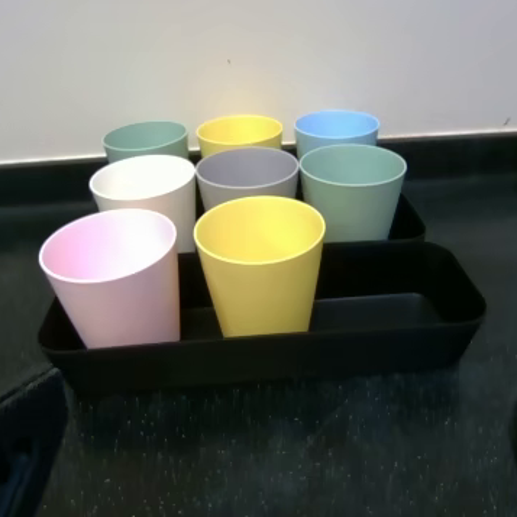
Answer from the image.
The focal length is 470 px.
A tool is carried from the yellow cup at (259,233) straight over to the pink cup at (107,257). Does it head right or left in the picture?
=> left
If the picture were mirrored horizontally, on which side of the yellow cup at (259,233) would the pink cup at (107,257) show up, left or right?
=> right
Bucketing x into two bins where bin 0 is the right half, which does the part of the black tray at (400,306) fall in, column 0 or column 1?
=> column 0
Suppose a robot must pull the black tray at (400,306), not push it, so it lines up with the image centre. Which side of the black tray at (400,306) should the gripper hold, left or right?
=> left
